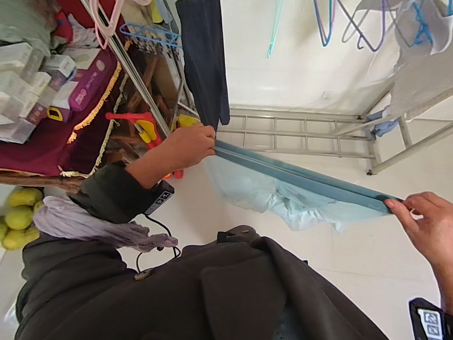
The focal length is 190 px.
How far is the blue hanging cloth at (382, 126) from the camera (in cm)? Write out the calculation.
Opposite edges: (371, 134), (397, 118)
True span ~ 22.5 cm
Span in pixels = sqrt((397 - 371)**2 + (134 - 118)**2) = 31 px
Distance from the camera = focal length * true span / span in pixels = 190 * 22.5 / 31 = 137.9 cm
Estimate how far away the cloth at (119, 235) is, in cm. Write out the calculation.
Opposite edges: (43, 198), (175, 246)
True span ~ 26.4 cm
Span in pixels = sqrt((175 - 43)**2 + (246 - 198)**2) = 140 px
Distance from the camera = focal length * true span / span in pixels = 190 * 26.4 / 140 = 35.8 cm
